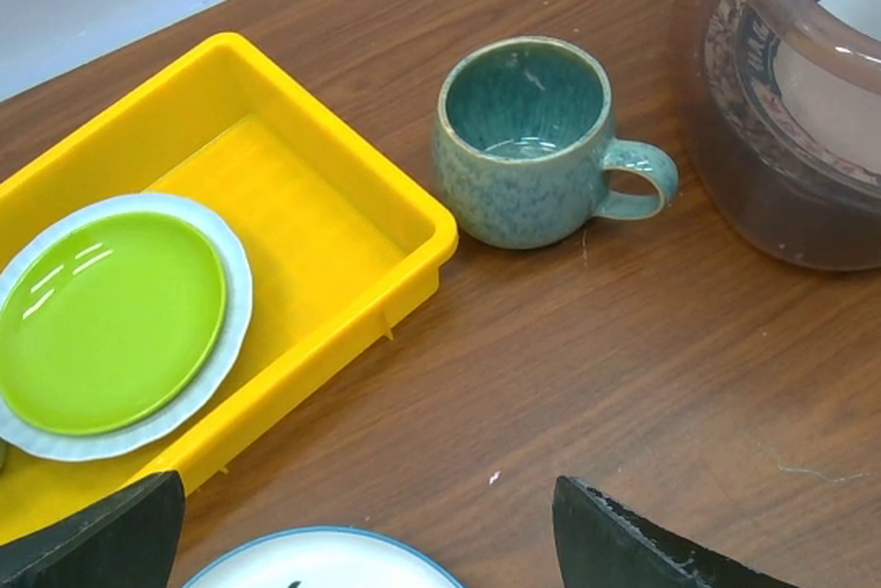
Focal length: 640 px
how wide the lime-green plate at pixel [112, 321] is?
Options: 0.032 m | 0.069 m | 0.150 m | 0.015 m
0.150 m

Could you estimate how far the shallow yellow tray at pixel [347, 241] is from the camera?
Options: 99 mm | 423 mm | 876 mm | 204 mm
423 mm

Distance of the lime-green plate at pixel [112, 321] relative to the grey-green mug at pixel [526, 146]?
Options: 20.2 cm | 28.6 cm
28.6 cm

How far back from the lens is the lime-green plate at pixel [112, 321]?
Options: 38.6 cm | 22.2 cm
38.6 cm

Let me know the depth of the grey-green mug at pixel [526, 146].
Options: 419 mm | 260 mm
419 mm

